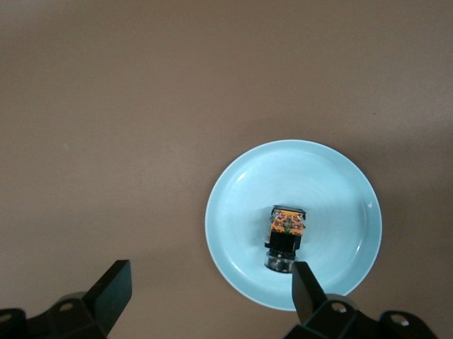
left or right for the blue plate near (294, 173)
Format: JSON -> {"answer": "right"}
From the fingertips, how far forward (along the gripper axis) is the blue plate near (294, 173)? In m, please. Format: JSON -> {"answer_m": 0.144}
